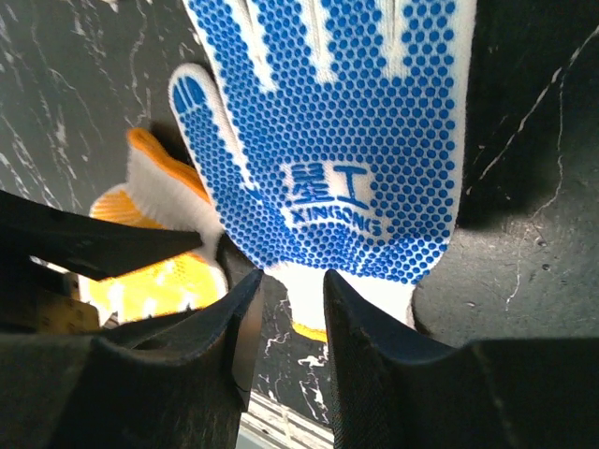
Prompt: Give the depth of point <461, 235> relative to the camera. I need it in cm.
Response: about 14.5 centimetres

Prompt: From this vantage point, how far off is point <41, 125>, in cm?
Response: about 28.0 centimetres

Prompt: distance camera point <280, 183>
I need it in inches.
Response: about 6.7 inches

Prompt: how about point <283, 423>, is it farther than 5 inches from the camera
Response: yes

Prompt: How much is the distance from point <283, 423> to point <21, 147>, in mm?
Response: about 337 millimetres

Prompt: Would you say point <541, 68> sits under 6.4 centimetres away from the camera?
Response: no

